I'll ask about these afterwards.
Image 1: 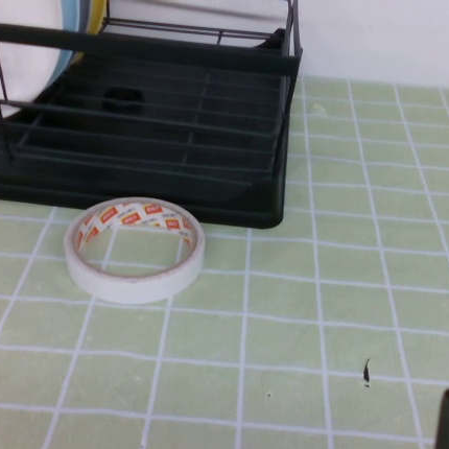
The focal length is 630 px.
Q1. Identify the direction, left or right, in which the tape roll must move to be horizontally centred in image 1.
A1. Right

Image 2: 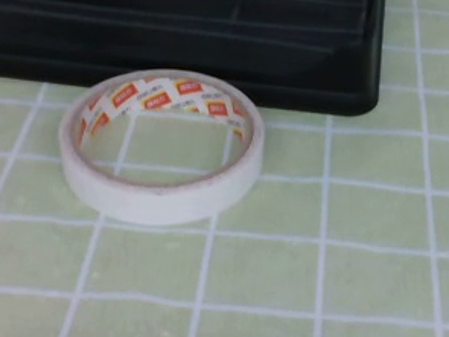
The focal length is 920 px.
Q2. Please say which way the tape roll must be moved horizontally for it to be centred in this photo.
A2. Right

